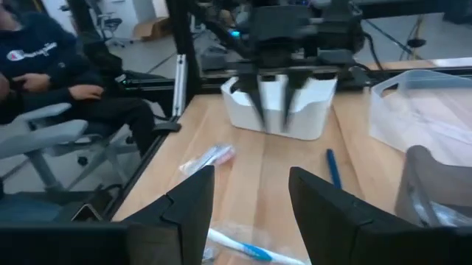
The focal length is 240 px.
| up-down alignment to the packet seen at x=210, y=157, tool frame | 0.119 m down |
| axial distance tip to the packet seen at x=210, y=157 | 0.259 m |
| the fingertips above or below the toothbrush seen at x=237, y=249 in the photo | above |
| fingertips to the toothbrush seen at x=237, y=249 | 0.191 m |
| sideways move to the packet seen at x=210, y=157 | 0.049 m to the left |
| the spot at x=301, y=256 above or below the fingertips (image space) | below |
